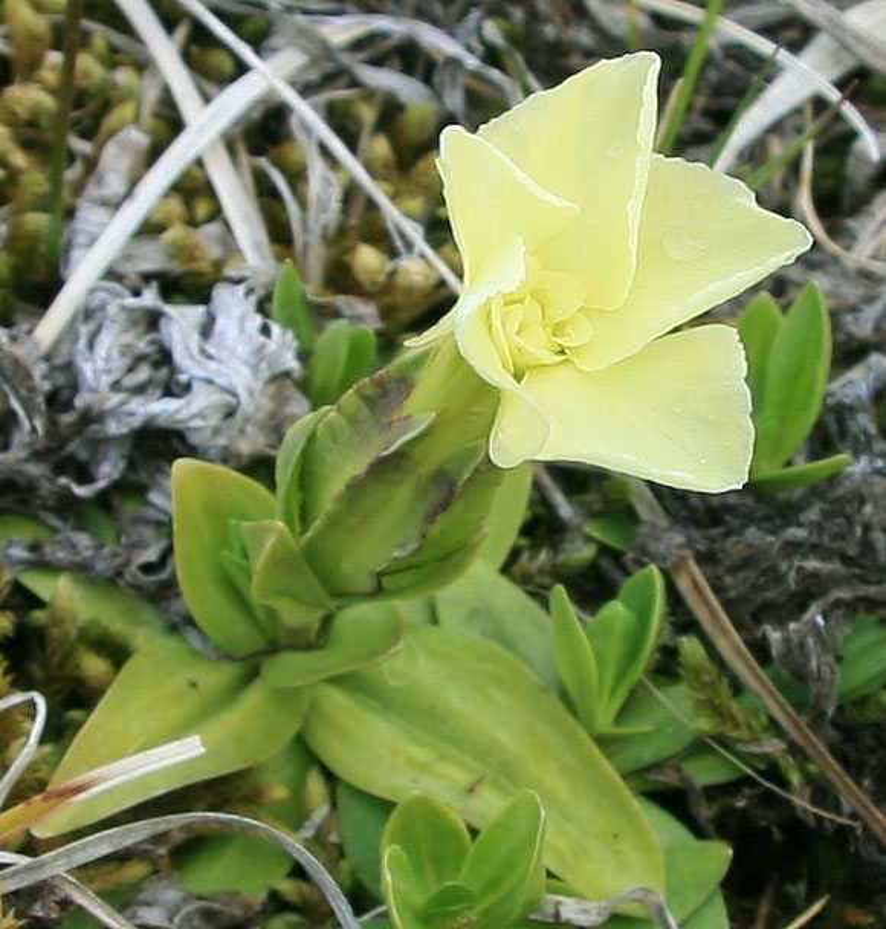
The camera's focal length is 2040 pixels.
As the crow flies, the flower petal @ (588, 165) to the dried grass blade @ (156, 190) is 6.5 cm.
From the camera's viewpoint, the closer of the flower petal @ (588, 165) and the dried grass blade @ (156, 190) is the flower petal.
A straight line from pixel (339, 284) to pixel (541, 315) would be 6.3 cm long.
In camera coordinates, pixel (355, 71) has a depth of 22.4 cm.
Looking through the camera, pixel (541, 315) is about 15.4 cm away.
Seen from the camera, pixel (161, 439) lies at a depth of 19.6 cm.
